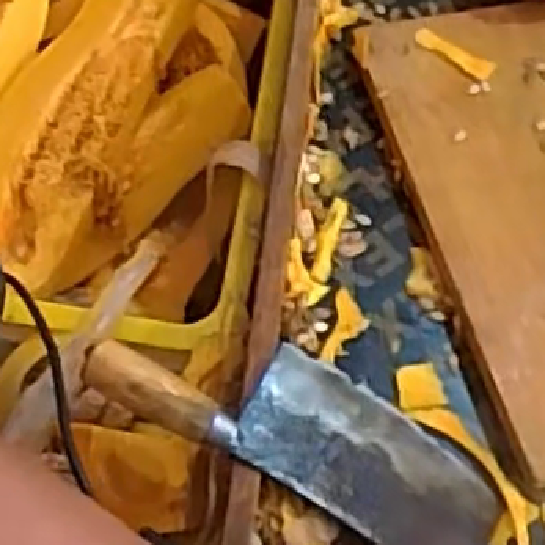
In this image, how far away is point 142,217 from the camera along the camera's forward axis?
2.872 feet

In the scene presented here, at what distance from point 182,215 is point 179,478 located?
0.29 metres

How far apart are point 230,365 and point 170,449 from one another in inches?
2.77

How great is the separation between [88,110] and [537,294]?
37.3cm

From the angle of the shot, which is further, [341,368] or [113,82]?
[113,82]

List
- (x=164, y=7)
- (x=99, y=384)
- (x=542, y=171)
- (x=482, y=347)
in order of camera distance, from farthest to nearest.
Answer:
(x=164, y=7), (x=542, y=171), (x=482, y=347), (x=99, y=384)

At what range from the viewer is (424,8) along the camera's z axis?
855mm

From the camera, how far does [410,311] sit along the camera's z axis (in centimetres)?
72.8

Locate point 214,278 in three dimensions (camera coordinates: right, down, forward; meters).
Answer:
(-0.049, 0.005, 0.891)

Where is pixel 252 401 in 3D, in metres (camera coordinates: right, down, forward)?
(-0.013, 0.080, 0.652)

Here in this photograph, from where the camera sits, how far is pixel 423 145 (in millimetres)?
773

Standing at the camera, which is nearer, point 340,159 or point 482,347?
point 482,347

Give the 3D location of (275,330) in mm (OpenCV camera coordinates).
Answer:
(2, 37, 676)

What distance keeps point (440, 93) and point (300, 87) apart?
11.0cm

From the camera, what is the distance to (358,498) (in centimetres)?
63.8

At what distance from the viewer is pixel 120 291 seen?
725 millimetres

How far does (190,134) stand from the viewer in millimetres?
860

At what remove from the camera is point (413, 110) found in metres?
0.79

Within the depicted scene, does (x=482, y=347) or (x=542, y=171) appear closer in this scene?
(x=482, y=347)

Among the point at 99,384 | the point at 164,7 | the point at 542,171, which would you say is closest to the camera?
the point at 99,384

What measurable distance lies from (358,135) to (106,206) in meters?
0.21

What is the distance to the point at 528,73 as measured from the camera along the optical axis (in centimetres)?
81.2

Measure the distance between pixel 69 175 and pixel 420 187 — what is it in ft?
0.90
